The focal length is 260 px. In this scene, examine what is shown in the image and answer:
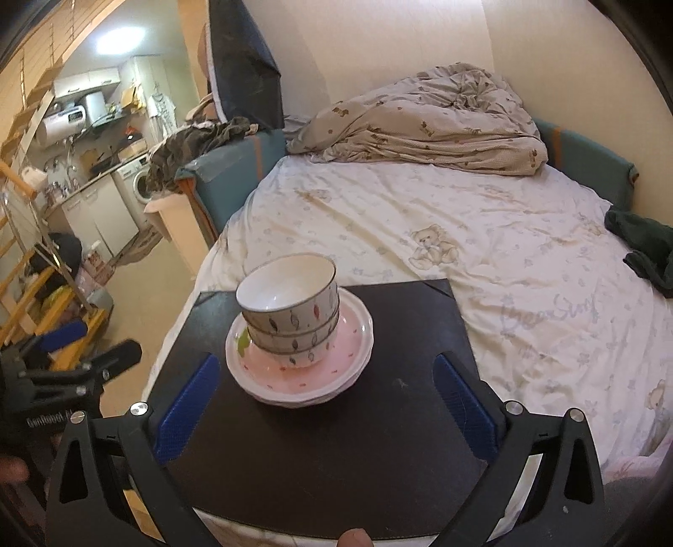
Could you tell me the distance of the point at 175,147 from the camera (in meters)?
0.700

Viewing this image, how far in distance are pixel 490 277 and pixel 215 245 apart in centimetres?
62.4

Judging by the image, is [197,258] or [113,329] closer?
[197,258]

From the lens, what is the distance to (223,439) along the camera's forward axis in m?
0.256

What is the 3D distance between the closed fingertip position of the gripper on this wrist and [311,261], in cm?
17.6

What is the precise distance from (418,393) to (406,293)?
0.578 feet

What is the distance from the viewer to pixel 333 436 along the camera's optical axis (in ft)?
0.823

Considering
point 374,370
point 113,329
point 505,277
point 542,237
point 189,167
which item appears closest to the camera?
point 374,370

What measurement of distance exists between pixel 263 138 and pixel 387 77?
0.931m

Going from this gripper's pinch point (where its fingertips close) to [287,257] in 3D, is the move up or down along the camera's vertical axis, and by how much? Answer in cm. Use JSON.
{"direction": "up", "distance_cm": 6.4}

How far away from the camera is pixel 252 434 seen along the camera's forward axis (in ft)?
0.861

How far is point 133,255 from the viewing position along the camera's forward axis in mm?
1861

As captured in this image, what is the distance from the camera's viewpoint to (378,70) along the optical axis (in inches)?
46.03

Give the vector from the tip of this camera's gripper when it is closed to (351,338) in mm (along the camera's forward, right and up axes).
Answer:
(197, 31, -38)

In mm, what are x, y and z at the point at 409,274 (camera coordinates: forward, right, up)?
(441, 148, 10)

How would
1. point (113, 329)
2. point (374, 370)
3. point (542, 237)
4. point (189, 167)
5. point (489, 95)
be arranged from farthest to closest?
point (113, 329) > point (489, 95) > point (189, 167) > point (542, 237) > point (374, 370)

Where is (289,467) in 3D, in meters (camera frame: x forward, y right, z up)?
(0.227, -0.040, -0.204)

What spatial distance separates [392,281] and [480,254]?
182mm

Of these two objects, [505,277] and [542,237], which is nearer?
[505,277]

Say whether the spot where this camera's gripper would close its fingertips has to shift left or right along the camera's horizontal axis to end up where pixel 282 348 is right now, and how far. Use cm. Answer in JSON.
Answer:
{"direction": "left", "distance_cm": 4.5}

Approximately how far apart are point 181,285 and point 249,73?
1.181 metres

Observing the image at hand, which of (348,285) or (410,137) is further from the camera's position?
(410,137)

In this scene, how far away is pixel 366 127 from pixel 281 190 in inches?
20.63

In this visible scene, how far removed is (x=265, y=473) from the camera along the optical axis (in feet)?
0.728

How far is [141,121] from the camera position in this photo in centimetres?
192.9

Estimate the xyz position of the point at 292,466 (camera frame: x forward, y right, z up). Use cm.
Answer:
(22.8, -3.7, -20.2)

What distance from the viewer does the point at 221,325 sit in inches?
16.07
